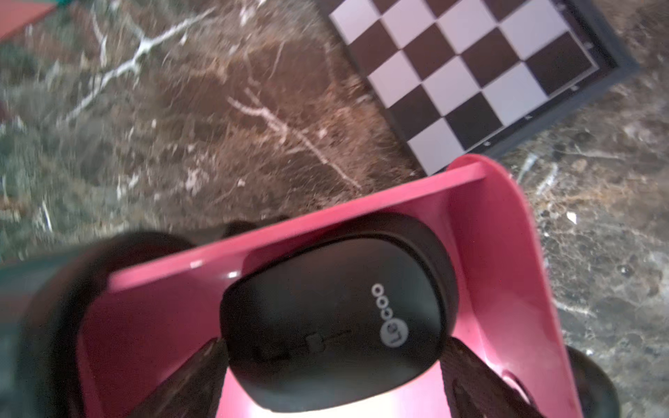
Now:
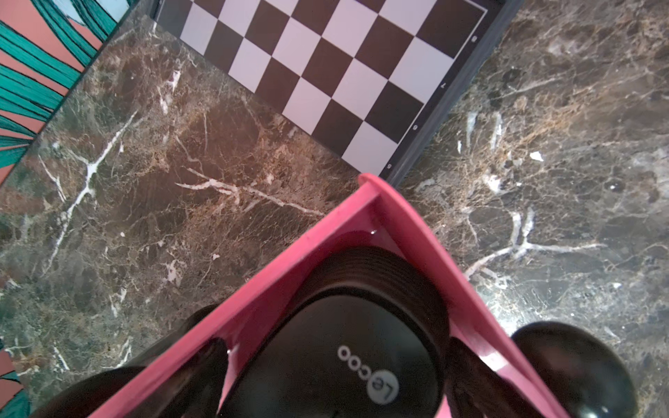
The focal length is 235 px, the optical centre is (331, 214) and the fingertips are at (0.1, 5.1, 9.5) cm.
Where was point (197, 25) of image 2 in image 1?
out of view
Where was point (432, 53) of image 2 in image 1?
[531, 83]
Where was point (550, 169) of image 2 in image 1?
[579, 233]
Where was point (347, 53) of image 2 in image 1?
[453, 48]
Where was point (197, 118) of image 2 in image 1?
[273, 44]
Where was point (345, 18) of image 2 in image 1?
[464, 14]
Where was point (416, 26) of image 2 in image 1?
[527, 52]
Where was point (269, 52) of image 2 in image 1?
[379, 11]
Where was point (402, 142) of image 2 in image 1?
[468, 152]
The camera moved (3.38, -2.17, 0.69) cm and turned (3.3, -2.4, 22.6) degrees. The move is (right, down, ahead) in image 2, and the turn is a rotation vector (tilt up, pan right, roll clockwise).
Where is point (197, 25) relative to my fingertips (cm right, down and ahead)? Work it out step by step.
In image 1: out of view, so can't triangulate
Depth by eye ≈ 18.5 cm
Right of the camera ≈ -10.6 cm
Down from the camera ≈ -14.0 cm
From the fingertips = (right, down, depth) − fingertips = (-10.6, -14.0, 18.5) − (0.1, 5.1, 9.5) = (-10.7, -19.1, 9.0) cm
Is that point where the fingertips would close? no
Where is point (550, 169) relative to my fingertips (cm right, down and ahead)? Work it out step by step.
In image 1: (579, 233)
Lens distortion: small
Corrected for the turn = (579, 233) rotated by (-3.3, 2.4, -22.6) degrees = (589, 145)
Disparity in x = 589 − 550 = 39 px
Pixels from centre = 589 − 331 = 258 px
Depth = (focal length × move right − pixels from centre × move ahead) / disparity = (235 × 3.38 − 258 × 0.69) / 39 = (794.3 − 178.02) / 39 = 616.28 / 39 = 15.8 cm
Right of the camera = (x − centre x) × depth / focal length = (550 − 331) × 15.8 / 235 = 14.7 cm
Down from the camera = (y − centre y) × depth / focal length = (169 − 214) × 15.8 / 235 = -3.0 cm
From the fingertips = (right, down, depth) − fingertips = (14.7, -3.0, 15.8) − (0.1, 5.1, 9.5) = (14.6, -8.1, 6.3) cm
Is that point where the fingertips would close? no
